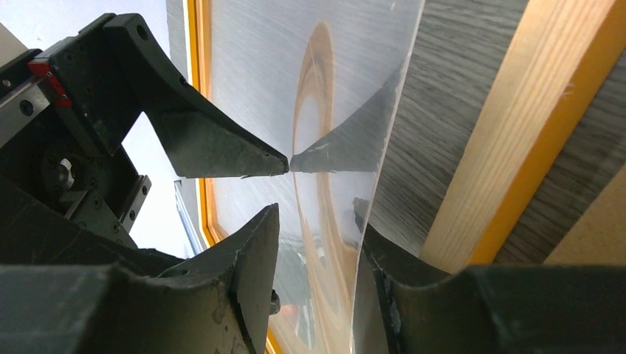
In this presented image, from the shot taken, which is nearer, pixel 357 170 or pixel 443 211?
pixel 443 211

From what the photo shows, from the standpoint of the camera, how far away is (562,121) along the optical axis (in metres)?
0.073

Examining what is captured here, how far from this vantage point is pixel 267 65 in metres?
0.218

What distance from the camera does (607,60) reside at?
0.068m

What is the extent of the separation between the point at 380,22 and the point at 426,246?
0.088m

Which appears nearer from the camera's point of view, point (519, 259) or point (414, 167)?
point (519, 259)

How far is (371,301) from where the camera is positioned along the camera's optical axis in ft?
0.254

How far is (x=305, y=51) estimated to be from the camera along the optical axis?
0.176m

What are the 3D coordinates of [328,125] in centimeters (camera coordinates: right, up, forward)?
(0.7, 2.8, 17.0)

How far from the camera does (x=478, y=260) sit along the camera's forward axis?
0.318 ft

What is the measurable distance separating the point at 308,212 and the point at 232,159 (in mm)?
60

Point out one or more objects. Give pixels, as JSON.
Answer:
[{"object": "clear sheet", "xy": [332, 88]}]

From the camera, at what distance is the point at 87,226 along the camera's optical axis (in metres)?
0.134

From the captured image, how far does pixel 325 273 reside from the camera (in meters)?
0.201

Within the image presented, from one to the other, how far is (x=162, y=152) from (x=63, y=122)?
0.572 meters

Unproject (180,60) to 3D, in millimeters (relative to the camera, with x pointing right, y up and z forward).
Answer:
(-187, 163, 441)

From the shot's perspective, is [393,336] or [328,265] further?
[328,265]

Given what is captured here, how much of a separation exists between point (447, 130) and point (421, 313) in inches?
3.05
